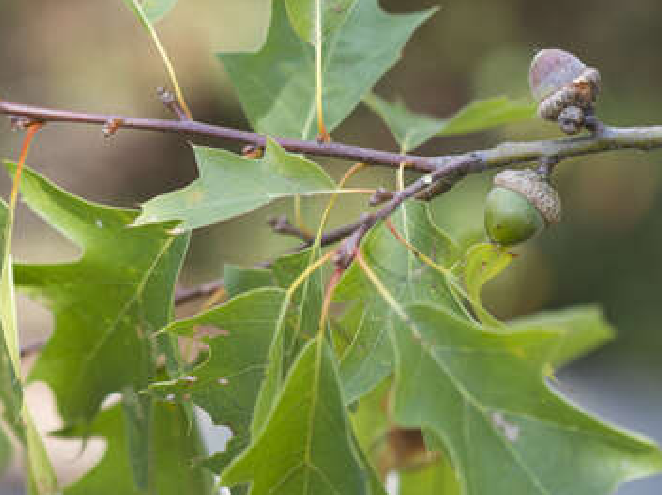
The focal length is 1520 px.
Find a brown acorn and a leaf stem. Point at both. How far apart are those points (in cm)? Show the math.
Brown acorn: pixel (564, 88), depth ≈ 30.9 cm
Leaf stem: pixel (21, 162), depth ≈ 32.4 cm
Gap in the image plane ≈ 11.5 cm
Depth gap = 32.4 - 30.9 = 1.5 cm
Straight-line distance = √(gap in the image plane² + depth gap²) = √(11.5² + 1.5²) = 11.6 cm
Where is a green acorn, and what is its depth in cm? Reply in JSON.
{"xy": [520, 207], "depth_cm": 31.1}
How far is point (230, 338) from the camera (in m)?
0.302
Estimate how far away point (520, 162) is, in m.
0.315
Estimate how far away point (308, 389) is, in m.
0.282
